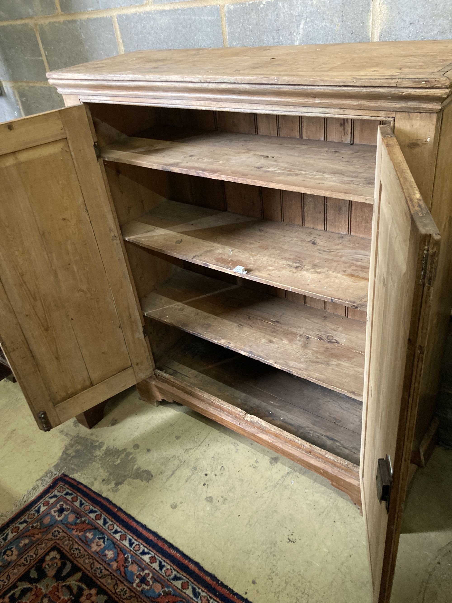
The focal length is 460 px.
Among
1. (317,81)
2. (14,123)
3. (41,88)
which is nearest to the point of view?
(317,81)

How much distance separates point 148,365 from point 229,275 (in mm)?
545

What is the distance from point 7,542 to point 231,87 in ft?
5.68

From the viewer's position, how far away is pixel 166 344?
2.22 m

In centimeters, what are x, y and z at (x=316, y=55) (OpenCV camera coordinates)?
(24, -66, 122)

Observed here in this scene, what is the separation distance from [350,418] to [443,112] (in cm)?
121

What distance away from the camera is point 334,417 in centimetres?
178

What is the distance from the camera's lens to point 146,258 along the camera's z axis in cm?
200

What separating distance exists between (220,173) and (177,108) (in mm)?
523

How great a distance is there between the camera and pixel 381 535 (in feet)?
3.05

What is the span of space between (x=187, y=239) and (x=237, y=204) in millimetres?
274

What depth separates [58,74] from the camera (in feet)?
4.87

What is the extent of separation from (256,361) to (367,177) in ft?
3.86

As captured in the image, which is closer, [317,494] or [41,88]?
[317,494]

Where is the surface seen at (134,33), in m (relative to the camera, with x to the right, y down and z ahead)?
(-0.36, -1.06, 1.80)

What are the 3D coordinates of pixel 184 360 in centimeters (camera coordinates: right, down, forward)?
(-20, 28, 217)

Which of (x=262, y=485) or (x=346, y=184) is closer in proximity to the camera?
(x=346, y=184)

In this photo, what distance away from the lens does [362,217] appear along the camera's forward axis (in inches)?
59.2

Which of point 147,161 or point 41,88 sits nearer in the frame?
point 147,161

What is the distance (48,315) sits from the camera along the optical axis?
5.39 feet

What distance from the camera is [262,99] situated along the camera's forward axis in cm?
110

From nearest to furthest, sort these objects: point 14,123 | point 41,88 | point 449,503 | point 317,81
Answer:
point 317,81
point 14,123
point 449,503
point 41,88

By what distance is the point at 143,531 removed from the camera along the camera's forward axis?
5.45 feet
